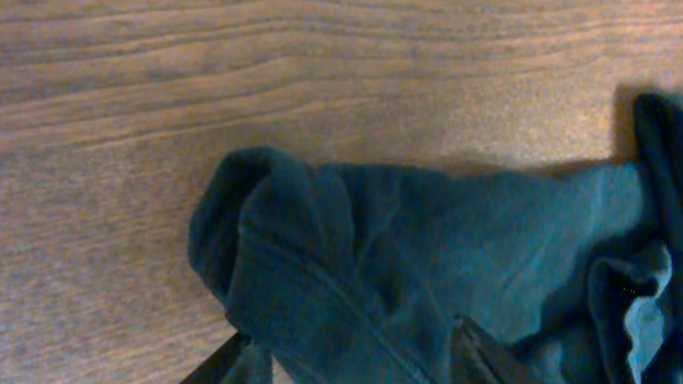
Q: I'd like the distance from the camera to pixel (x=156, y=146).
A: 11 centimeters
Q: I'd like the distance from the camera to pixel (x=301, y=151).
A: 13 centimeters
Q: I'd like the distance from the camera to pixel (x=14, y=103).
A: 10 centimeters
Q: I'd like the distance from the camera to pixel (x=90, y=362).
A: 10 centimeters
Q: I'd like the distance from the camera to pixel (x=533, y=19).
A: 16 centimeters
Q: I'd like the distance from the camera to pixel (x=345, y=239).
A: 12 centimeters
